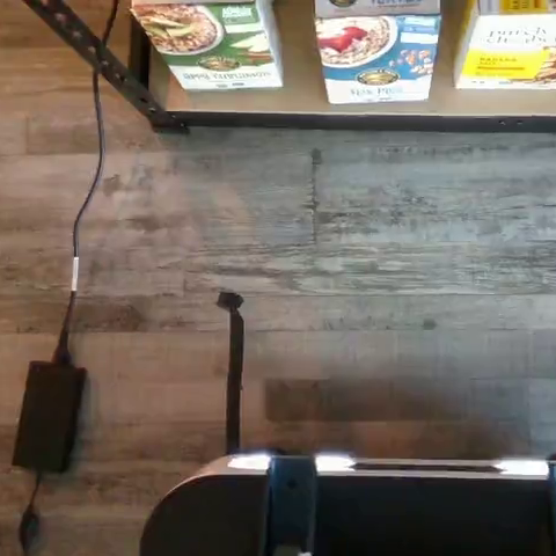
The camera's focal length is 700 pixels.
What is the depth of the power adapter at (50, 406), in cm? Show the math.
Actual size: about 14.5 cm
Edges: (39, 473), (58, 364)
Size in the image = sqrt((58 - 39)^2 + (473 - 364)^2) = 111 px
Distance from the camera = focal length * actual size / size in the image = 700 * 14.5 / 111 = 91.4 cm
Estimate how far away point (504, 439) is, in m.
0.918
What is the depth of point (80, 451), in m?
0.943
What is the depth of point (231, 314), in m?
0.947
